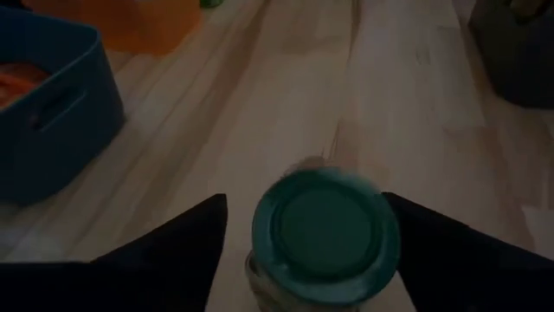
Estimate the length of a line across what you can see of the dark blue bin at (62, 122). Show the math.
Actual size ≈ 14.3 cm
Edge pixels: (61, 21), (61, 188)
Apparent size = 188 - 21 = 167 px
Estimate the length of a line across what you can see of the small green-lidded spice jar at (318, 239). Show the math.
Actual size ≈ 4.6 cm
Edge pixels: (253, 239), (399, 239)
Apparent size = 399 - 253 = 146 px
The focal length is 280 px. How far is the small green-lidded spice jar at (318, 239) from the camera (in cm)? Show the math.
Depth = focal length * actual size / apparent size = 280 * 4.6 / 146 = 8.8 cm
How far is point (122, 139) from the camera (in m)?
0.258
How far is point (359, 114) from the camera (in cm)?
27.3
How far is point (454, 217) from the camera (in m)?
0.205
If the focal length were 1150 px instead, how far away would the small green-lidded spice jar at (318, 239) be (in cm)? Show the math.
Depth = focal length * actual size / apparent size = 1150 * 4.6 / 146 = 36.2 cm
